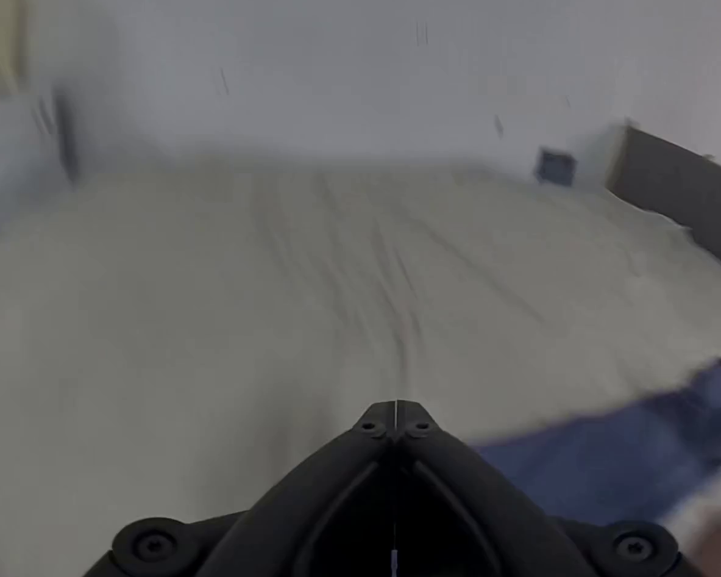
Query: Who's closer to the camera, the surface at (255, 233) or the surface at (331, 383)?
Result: surface at (331, 383)
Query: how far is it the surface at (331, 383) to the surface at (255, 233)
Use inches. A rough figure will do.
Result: 14
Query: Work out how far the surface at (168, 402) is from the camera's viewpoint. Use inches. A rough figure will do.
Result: 12
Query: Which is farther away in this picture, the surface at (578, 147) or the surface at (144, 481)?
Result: surface at (578, 147)
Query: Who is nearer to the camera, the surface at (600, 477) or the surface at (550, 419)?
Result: surface at (600, 477)
